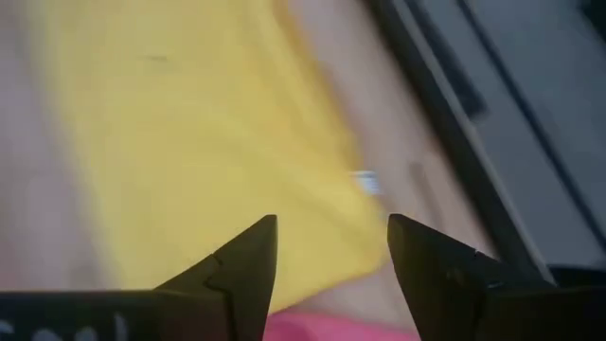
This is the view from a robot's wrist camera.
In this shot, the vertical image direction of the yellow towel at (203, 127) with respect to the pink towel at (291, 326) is up.
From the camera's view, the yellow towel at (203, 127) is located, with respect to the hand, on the left.
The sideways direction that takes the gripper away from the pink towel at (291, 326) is right.
